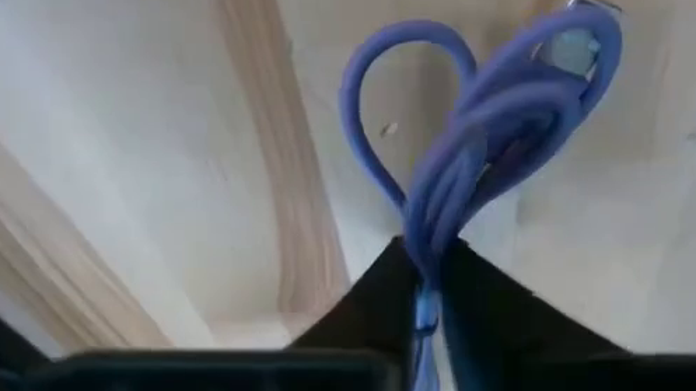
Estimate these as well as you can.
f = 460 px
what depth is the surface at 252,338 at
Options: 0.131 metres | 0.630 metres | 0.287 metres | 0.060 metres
0.131 metres
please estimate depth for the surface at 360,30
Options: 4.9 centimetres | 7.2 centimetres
7.2 centimetres
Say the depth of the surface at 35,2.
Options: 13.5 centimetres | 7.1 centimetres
7.1 centimetres
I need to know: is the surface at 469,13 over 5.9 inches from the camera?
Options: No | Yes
No
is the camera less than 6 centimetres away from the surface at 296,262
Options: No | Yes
No
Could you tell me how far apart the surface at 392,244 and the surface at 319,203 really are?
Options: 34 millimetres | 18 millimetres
18 millimetres
